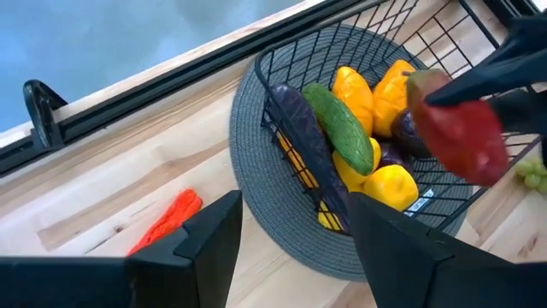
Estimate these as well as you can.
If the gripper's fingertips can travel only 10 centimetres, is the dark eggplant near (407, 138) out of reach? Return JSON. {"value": true}
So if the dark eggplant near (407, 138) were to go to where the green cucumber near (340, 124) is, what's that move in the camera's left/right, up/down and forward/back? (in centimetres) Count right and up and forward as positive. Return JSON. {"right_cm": -8.6, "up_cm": 1.2, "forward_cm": -3.6}
